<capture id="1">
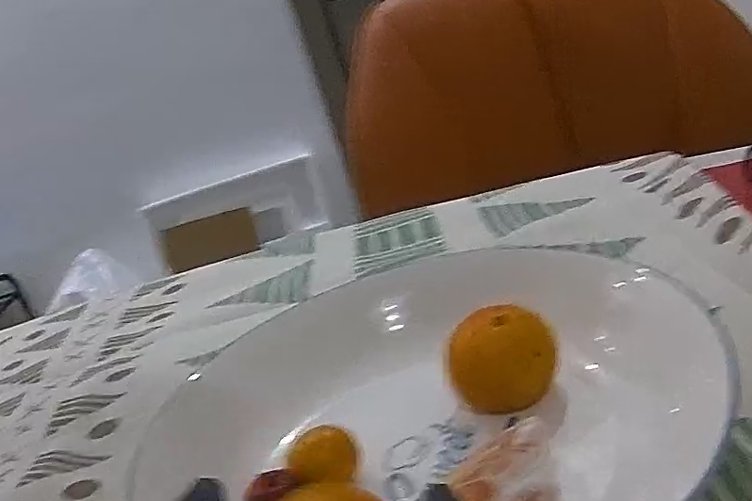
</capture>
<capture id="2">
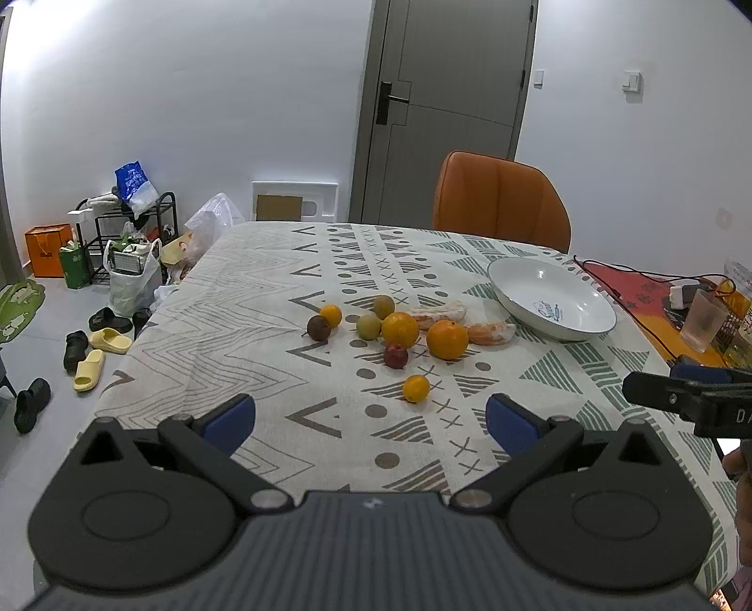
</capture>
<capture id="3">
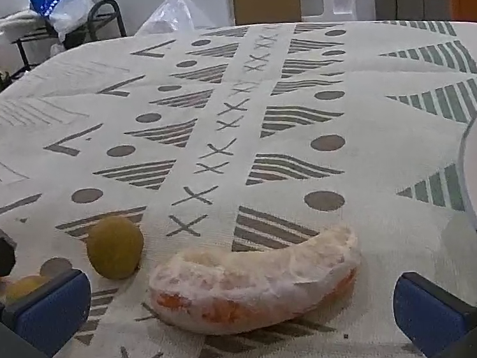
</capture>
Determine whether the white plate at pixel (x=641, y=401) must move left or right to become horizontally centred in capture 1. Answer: left
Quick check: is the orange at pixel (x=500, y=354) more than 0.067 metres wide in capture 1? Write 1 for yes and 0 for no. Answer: 0
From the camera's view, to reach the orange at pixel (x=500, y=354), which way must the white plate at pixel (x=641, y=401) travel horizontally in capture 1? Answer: left
